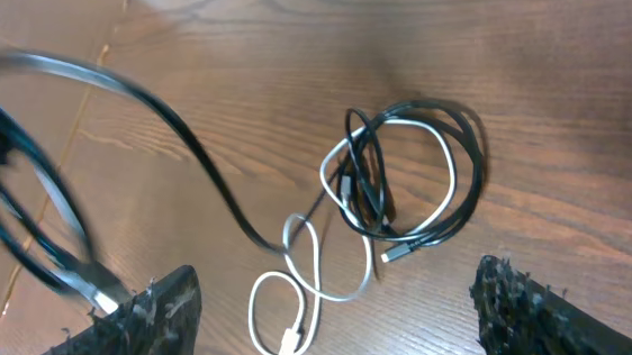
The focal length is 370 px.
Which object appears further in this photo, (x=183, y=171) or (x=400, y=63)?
(x=183, y=171)

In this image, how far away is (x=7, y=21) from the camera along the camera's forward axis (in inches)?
28.14

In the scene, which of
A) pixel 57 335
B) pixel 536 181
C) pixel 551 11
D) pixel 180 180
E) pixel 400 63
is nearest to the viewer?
pixel 536 181

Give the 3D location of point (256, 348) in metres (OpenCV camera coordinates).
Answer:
(-0.057, 0.167, 0.361)

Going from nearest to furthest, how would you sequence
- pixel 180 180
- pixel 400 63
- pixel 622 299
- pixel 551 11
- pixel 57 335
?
pixel 622 299, pixel 551 11, pixel 400 63, pixel 180 180, pixel 57 335

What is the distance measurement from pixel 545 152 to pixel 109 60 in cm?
86.7

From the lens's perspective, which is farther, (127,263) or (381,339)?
(127,263)

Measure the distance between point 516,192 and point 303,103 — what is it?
0.785ft

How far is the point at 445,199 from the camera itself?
28.4 centimetres

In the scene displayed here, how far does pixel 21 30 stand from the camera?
732mm

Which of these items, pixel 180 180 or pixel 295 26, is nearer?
pixel 295 26

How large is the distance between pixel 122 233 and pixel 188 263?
187 millimetres

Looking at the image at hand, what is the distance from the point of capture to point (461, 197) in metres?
0.279

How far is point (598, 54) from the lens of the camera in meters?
0.247

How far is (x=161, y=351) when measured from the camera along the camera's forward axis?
0.255 ft

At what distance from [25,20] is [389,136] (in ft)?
2.661

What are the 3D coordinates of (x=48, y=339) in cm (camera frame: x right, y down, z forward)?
(-44.7, 27.2, 62.7)

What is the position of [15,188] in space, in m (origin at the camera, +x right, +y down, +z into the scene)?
(-0.618, 0.022, 0.764)

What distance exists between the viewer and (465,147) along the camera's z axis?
28.7 centimetres

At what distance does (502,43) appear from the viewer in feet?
0.953

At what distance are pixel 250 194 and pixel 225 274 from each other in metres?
0.093

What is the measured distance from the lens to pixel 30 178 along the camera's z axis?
77.9 centimetres

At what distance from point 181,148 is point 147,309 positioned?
493 mm
